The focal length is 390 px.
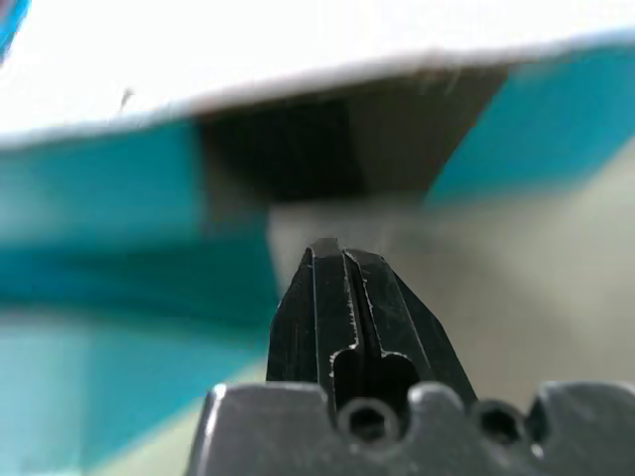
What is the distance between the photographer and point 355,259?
0.08 meters

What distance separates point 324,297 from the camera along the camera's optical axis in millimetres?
68

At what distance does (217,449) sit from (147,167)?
60 millimetres

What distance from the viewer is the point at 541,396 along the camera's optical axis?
0.06 metres

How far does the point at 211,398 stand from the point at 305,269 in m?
0.03

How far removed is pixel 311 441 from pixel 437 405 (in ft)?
0.06

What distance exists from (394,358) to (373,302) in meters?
0.01

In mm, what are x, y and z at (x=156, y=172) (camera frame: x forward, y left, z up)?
(84, 34, 15)

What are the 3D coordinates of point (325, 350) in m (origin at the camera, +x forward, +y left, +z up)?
(0.060, -0.002, -0.017)

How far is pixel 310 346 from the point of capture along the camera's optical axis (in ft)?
0.20

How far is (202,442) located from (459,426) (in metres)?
0.03

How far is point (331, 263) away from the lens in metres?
0.08

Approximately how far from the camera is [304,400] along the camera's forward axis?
5.3 cm

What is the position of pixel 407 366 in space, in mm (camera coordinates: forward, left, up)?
(61, -14, -20)

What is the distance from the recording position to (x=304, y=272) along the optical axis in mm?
76

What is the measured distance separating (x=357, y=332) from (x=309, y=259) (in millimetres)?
21

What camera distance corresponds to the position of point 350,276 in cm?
7.5

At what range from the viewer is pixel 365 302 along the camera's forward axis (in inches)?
2.75
